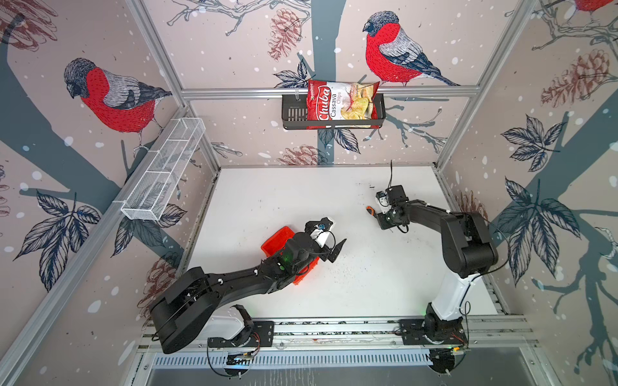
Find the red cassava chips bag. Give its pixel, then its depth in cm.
(327, 100), 89.2 cm
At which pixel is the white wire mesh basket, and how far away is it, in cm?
(147, 201), 70.7 cm
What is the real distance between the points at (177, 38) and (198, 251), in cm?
78.9
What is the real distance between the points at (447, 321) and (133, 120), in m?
1.10
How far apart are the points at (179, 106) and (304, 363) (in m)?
1.04
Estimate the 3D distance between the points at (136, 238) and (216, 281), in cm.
44.9
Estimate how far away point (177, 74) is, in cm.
89.7
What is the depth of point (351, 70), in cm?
91.2
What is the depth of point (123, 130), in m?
0.70
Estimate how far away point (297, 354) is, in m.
0.72
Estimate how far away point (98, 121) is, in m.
0.62
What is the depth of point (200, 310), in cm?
42.0
